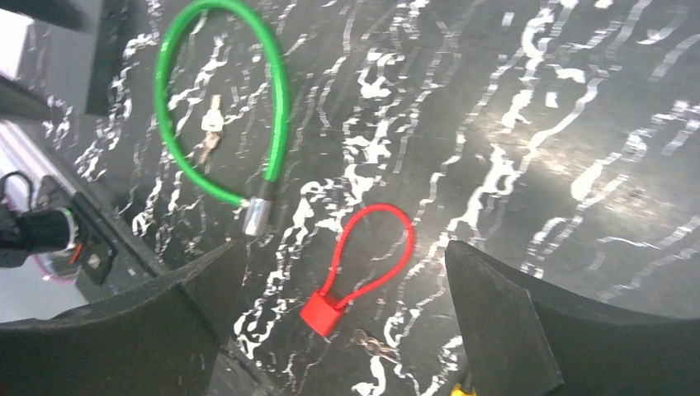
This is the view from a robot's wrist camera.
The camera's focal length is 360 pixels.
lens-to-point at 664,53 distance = 22.8cm.
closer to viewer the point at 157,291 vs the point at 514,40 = The point at 157,291.
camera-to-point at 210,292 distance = 11.4cm.
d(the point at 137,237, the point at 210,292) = 43.2cm.
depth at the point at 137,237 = 47.4cm.
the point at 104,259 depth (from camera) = 50.2cm.
